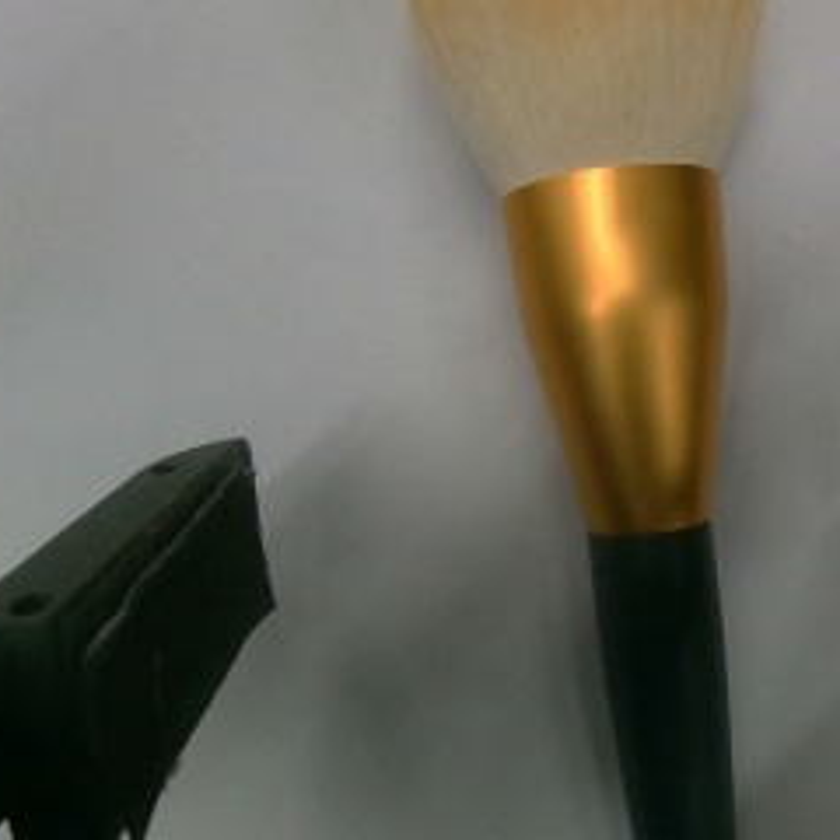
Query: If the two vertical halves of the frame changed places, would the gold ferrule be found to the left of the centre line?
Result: Yes
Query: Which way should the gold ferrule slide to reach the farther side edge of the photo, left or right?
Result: Left
